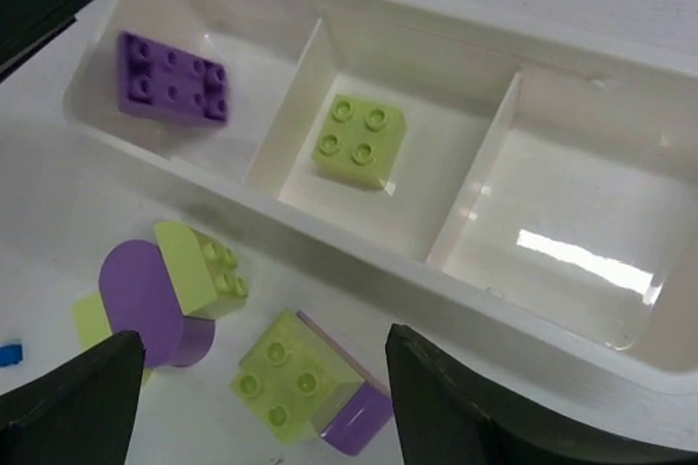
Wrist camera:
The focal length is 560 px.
In the camera image, which one lacks the other on its left side: the purple brick at <166, 83> or the yellow-green brick at <362, 132>?
The purple brick
To give the purple brick at <166, 83> more sideways clearance from the yellow-green brick at <362, 132>, which way should the purple brick at <166, 83> be slid in the image, left or right?
Left
Which way, right or left, should the robot turn its wrist to bring the white tray at <543, 230> to the middle of the picture?
Right
Should the camera swing right or left to bring the slanted yellow-green block at <210, 289> toward the centre of the view?
Left
